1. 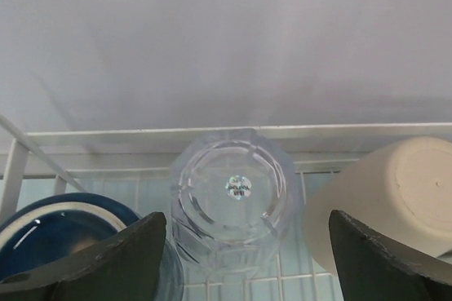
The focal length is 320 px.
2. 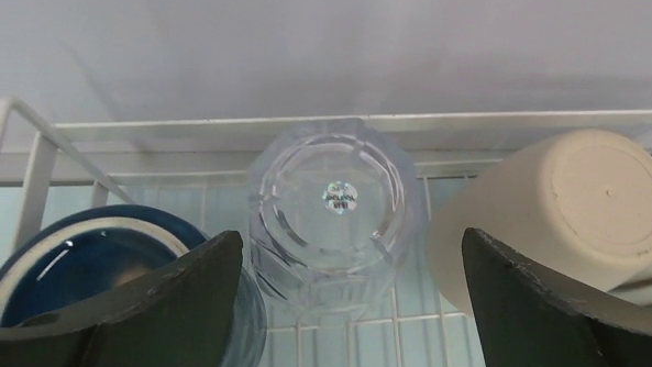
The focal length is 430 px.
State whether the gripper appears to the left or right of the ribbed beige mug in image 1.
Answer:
left
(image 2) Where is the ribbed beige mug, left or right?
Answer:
right
